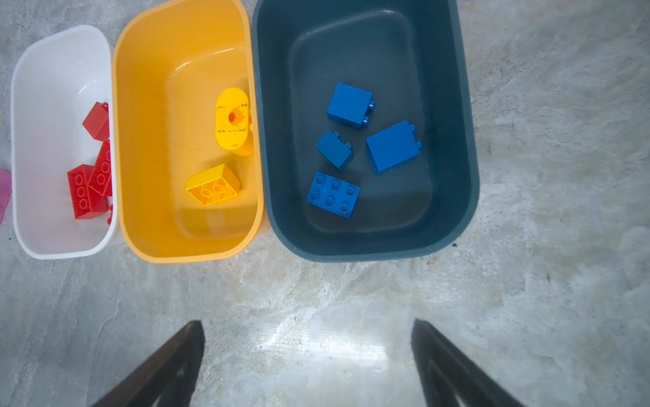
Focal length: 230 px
Suppose the square yellow brick at (213,185) and a cup placed at the exact middle of the image trade positions. Which way does the cup travel, left or right? Answer: left
Scanning the photo from right to left, which object comes up first: the blue cube brick at (332,194) or the square yellow brick at (213,185)? Answer: the blue cube brick
